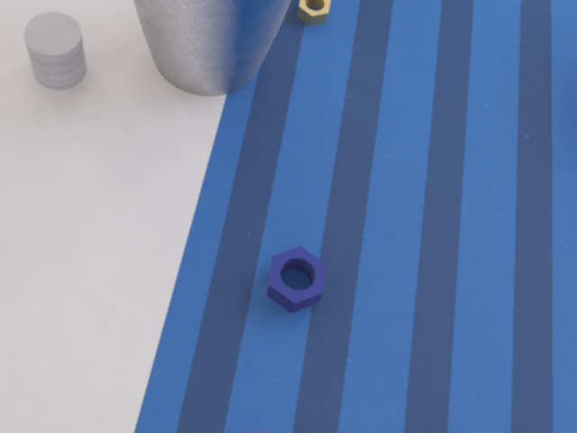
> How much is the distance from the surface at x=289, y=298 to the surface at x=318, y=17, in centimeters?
13.3 centimetres
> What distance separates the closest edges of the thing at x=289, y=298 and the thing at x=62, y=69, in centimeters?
10.8 centimetres
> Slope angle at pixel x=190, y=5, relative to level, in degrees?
85 degrees
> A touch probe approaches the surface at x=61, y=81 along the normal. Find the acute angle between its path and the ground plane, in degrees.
0 degrees
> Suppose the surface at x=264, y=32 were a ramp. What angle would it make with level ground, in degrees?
82 degrees
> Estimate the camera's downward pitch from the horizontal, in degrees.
62 degrees
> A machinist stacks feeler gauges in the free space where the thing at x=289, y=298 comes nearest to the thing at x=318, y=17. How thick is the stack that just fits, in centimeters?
11.1 centimetres
